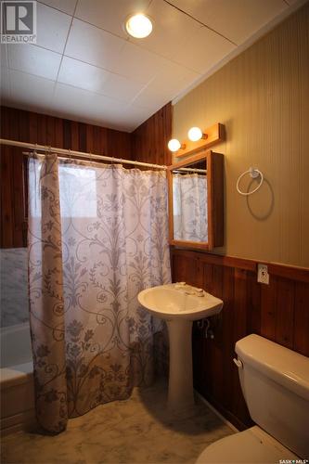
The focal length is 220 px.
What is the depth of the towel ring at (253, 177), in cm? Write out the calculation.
Opposite edges: (237, 191), (262, 172)
Real span ≈ 18.3 cm
Span in the image = sqrt((262 - 237)^2 + (191 - 172)^2) = 31 px
Distance from the camera = focal length * real span / span in the image = 220 * 18.3 / 31 = 129.9 cm
